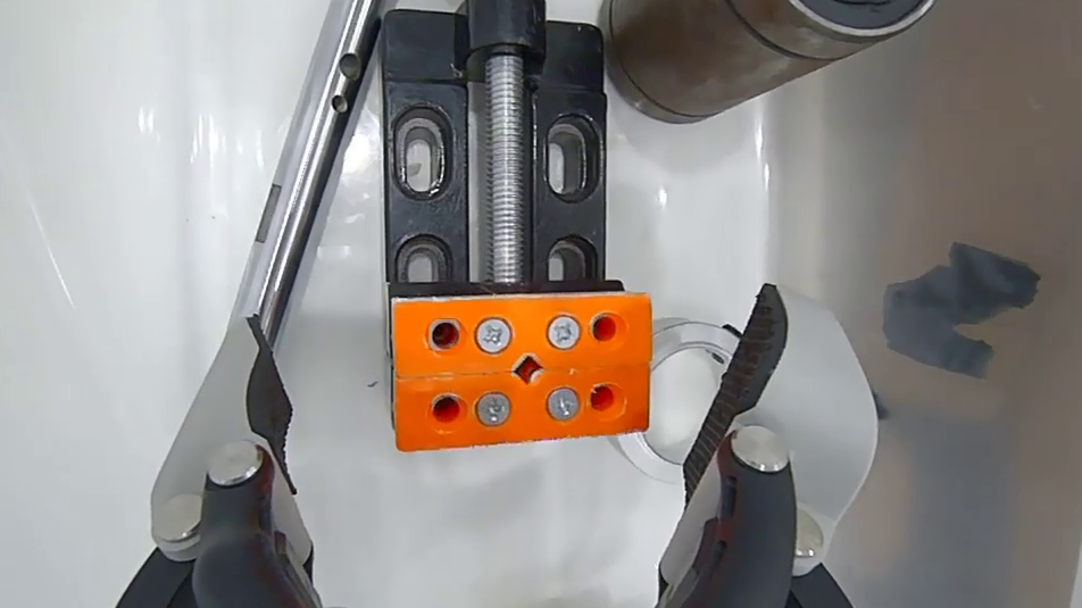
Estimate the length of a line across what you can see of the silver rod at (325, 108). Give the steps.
Actual span ~ 1.4 cm
Edges: (298, 99), (350, 116)
Span in pixels = sqrt((350 - 298)**2 + (116 - 99)**2) = 55 px
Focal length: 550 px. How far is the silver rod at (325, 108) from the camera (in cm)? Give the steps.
Distance = focal length * actual span / span in pixels = 550 * 1.4 / 55 = 14.0 cm
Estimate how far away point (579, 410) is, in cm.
11.9
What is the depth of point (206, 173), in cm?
14.8
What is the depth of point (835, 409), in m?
0.089
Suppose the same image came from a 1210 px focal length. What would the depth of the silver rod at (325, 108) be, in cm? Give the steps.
Distance = focal length * actual span / span in pixels = 1210 * 1.4 / 55 = 30.8 cm
